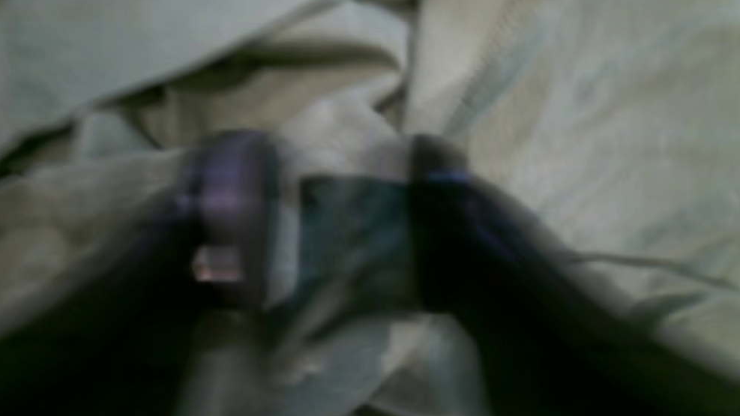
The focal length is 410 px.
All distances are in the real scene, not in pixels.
The distance of the spot at (415, 37) from the spot at (721, 61) is about 0.090m.
The depth at the spot at (734, 341) is 0.138m.
The picture puts the spot at (615, 79) at a depth of 0.127m.
The segment joining the spot at (734, 341) and the spot at (684, 173) has a length of 0.056m.
The picture puts the spot at (684, 173) at a depth of 0.132m.
The spot at (458, 16) has a depth from the camera of 0.120m.
The direct distance between the spot at (458, 16) and the spot at (554, 222) works out to 0.068m.
The camera's distance to the spot at (415, 37) comes out to 0.119m.
